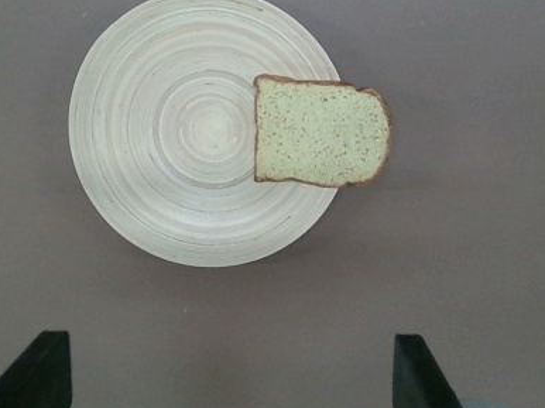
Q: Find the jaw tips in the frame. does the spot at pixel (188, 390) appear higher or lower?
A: The spot at pixel (188, 390) is lower in the frame.
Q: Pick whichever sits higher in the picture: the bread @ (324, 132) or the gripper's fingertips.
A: In the picture, the bread @ (324, 132) appears higher than the gripper's fingertips.
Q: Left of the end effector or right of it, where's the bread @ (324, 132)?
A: Right, that's it.
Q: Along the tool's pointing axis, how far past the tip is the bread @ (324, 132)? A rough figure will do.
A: About 16 inches, forward only.
